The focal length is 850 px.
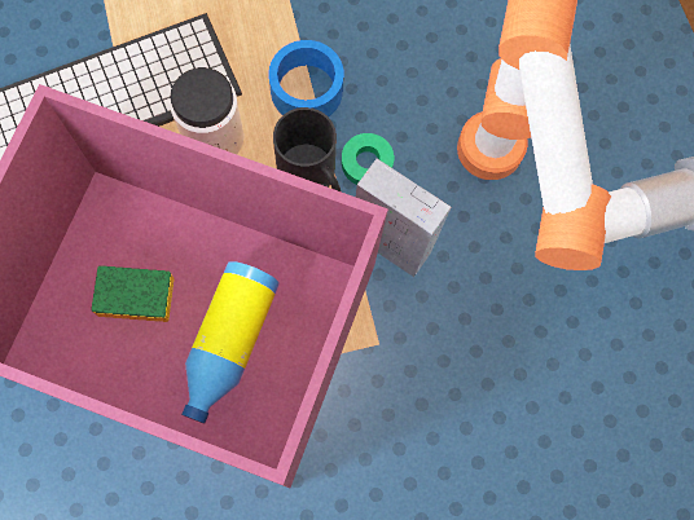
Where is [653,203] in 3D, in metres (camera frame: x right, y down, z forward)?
(0.315, -0.058, 0.883)

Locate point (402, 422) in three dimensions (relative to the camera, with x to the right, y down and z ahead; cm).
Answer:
(6.8, 20.1, 104.9)

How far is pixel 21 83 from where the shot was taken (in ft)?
3.75

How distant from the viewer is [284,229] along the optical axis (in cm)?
105.7

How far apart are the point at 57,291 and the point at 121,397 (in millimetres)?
161

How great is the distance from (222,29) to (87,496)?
2.119 feet

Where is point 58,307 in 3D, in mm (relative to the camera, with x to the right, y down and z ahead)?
(-365, 60, 1071)

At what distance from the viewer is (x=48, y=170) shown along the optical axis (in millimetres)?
986

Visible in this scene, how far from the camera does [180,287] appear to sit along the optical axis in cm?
108.3

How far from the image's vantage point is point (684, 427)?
1059mm

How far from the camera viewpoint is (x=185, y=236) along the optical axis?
1.10 metres

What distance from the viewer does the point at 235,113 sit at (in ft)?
3.42

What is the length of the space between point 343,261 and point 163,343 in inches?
9.85

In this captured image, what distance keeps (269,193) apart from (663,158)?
0.56 m

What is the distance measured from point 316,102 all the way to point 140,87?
24.2 cm

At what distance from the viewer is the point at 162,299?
1.05 meters

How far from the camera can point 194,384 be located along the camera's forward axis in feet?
3.27

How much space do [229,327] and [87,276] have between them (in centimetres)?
21.9
